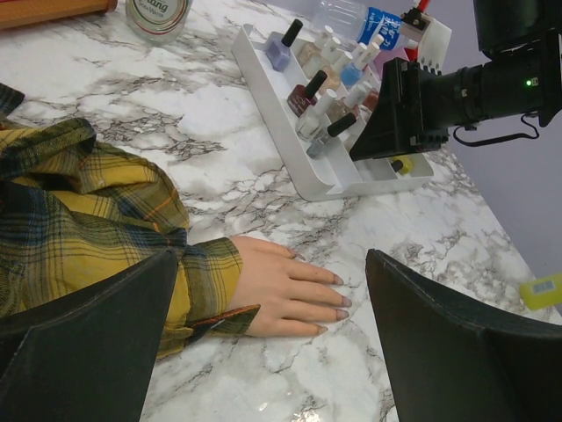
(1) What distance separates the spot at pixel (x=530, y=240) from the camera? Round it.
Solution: ~67 cm
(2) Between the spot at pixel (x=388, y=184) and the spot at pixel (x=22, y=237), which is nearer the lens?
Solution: the spot at pixel (x=22, y=237)
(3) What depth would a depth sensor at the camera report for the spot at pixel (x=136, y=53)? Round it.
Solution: ~38 cm
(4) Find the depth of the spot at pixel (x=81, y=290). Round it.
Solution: ~10 cm
